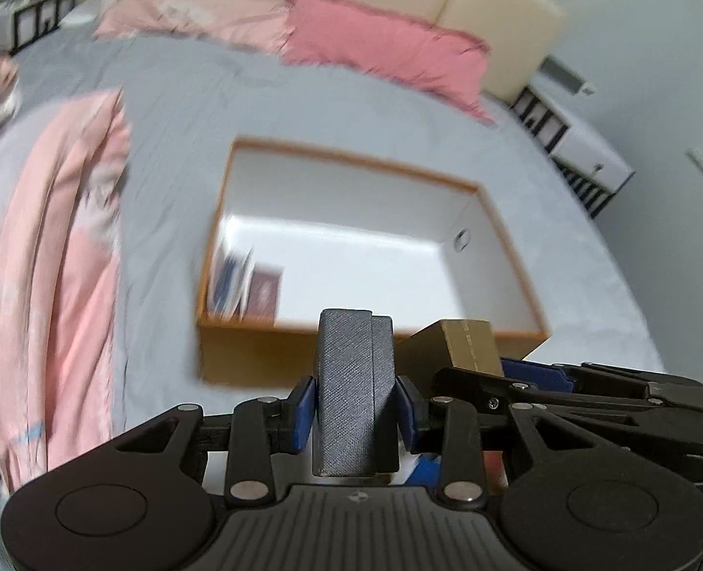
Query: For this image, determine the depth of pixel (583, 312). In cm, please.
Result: It's 56.9cm away.
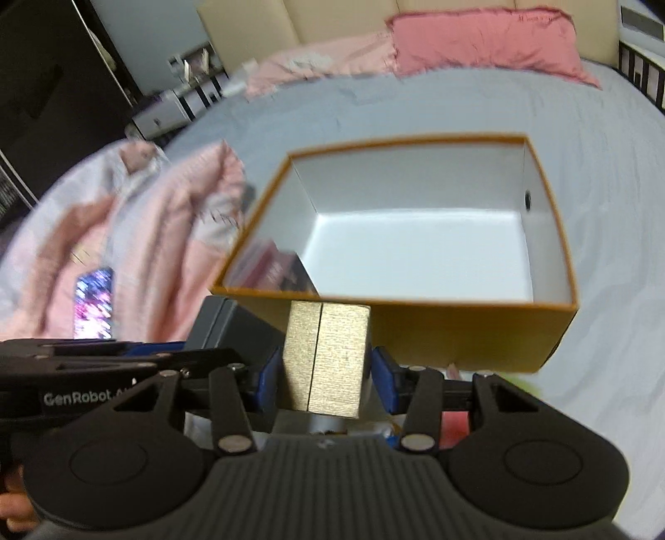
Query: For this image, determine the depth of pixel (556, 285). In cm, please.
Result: It's 19.8cm away.
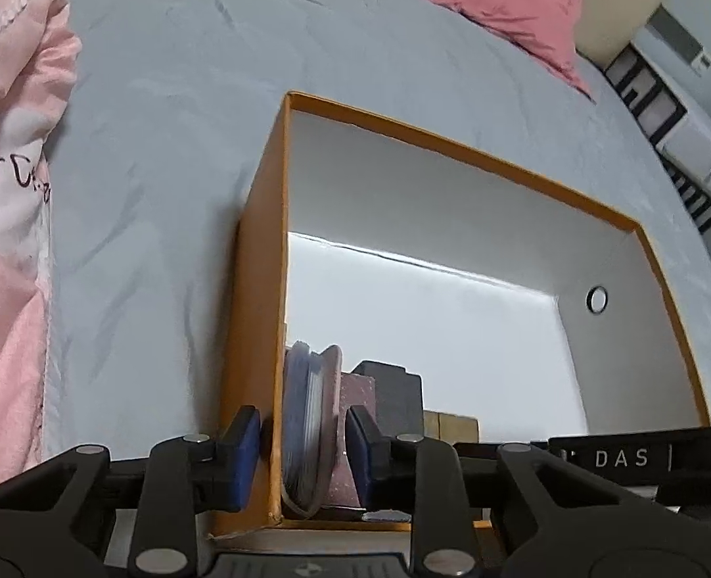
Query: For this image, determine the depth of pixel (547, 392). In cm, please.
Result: It's 37.5cm away.
